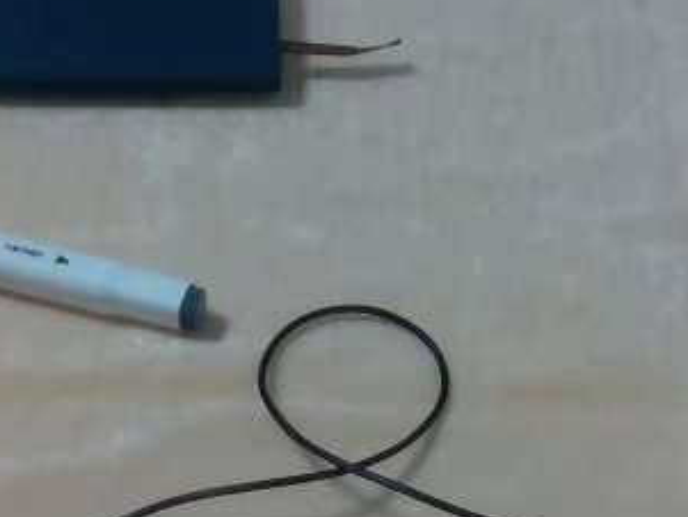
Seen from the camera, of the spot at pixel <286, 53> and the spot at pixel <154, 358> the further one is the spot at pixel <286, 53>.
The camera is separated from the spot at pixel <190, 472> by 0.409m.
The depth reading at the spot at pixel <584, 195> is 0.489m.
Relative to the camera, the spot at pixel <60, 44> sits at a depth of 0.515m.
